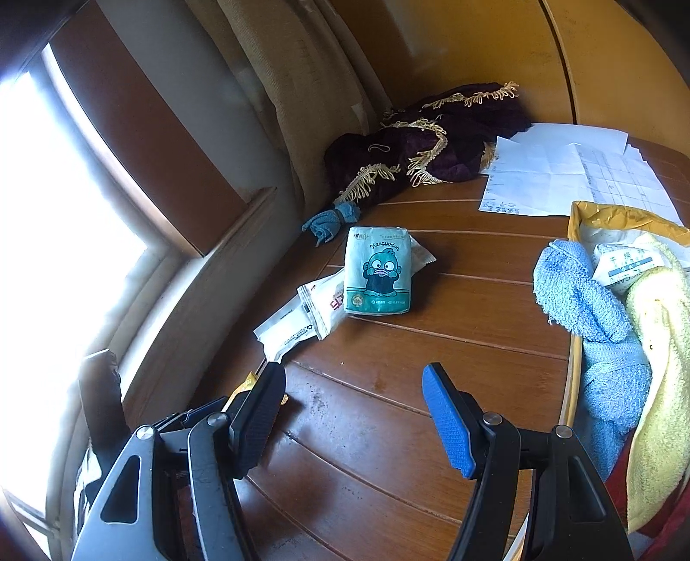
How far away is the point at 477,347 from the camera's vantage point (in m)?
0.184

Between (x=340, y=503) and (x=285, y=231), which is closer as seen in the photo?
(x=340, y=503)

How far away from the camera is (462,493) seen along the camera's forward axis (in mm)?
123

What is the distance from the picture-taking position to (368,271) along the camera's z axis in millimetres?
226

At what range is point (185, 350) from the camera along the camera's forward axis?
298mm

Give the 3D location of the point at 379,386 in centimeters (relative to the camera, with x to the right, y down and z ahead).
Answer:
(2.2, 7.1, 20.2)

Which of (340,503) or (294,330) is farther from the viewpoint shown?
(294,330)

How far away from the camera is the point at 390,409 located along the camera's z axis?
0.610 ft

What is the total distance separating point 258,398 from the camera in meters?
0.088

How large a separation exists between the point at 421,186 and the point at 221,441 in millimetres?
389

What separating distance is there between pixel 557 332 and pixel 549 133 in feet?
1.331

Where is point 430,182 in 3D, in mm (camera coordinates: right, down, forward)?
(115, -166, 350)

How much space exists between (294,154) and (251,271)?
188 mm

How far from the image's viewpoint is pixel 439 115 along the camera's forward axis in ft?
1.212

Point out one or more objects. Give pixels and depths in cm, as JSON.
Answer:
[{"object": "tissue pack", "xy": [380, 272], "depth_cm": 22.4}]

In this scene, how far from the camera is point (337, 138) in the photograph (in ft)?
1.253

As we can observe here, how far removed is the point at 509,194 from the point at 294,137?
302mm

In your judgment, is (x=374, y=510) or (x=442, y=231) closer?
(x=374, y=510)
